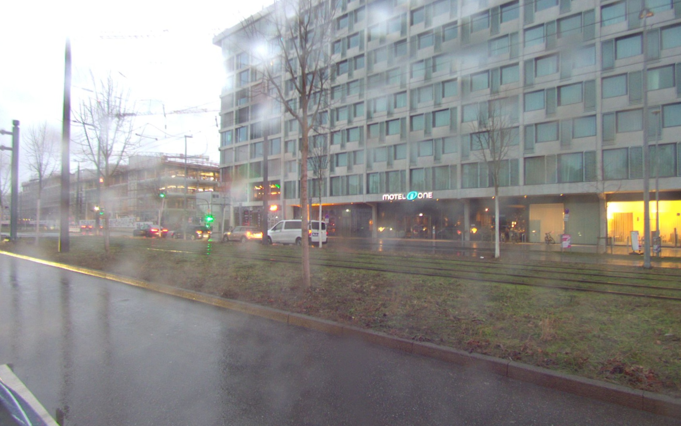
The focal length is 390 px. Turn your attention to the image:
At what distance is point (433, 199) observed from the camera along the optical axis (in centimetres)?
4051

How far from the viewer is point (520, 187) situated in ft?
115

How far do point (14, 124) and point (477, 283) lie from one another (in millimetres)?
28175

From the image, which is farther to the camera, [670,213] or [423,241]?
[423,241]

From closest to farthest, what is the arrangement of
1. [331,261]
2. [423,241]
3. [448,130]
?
[331,261] < [448,130] < [423,241]

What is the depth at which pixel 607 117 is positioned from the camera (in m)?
31.6

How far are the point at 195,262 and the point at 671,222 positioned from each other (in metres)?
34.4

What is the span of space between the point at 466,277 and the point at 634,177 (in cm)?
2846

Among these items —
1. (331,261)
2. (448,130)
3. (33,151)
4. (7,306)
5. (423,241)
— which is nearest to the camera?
(7,306)

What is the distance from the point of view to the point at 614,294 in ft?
23.5

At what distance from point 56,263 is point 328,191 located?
37980 mm

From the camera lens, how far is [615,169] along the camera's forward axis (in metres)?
31.0

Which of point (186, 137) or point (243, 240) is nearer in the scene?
point (243, 240)

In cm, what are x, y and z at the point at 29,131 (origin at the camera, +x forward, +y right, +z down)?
(2032, -1626, -413)

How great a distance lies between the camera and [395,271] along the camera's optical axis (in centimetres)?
1084

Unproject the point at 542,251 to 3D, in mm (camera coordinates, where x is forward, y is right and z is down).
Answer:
(28772, 14601, 2688)

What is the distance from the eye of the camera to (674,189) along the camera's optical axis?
1137 inches

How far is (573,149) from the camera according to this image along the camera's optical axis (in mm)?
32658

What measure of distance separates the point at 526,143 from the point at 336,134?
31970 millimetres

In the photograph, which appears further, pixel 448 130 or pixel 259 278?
pixel 448 130

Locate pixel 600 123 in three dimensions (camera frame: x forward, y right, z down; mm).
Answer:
(31477, 20473, -6826)

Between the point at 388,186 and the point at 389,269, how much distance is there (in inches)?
1341

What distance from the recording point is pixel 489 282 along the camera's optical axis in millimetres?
8715
